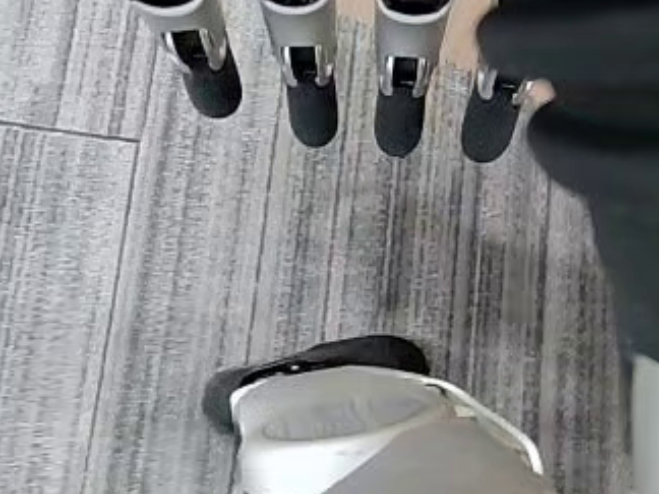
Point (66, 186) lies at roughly 56.3 cm from the camera.
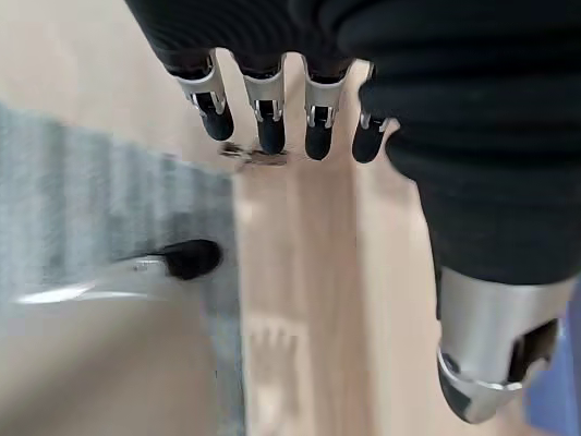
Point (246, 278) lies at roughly 57.8 cm from the camera.
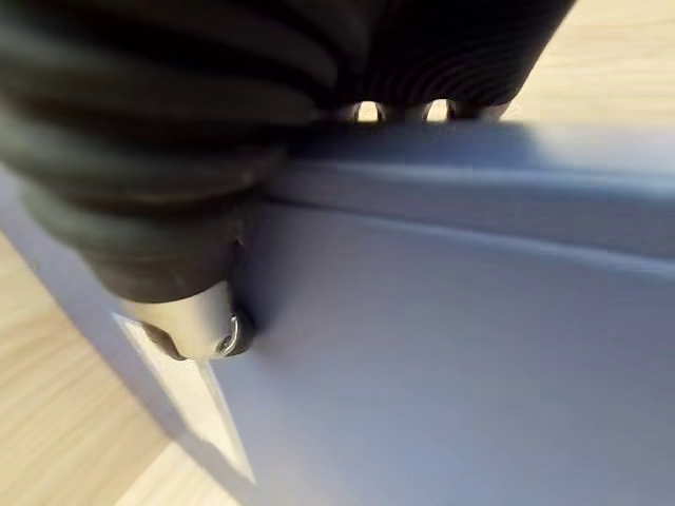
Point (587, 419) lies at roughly 7.6 cm from the camera.
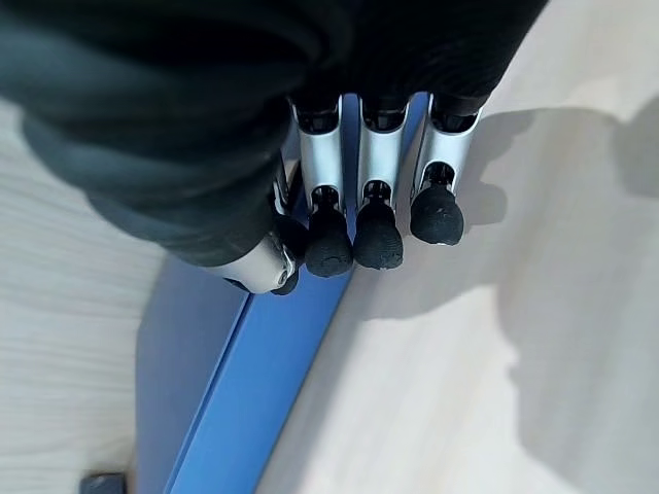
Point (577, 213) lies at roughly 12.8 cm from the camera.
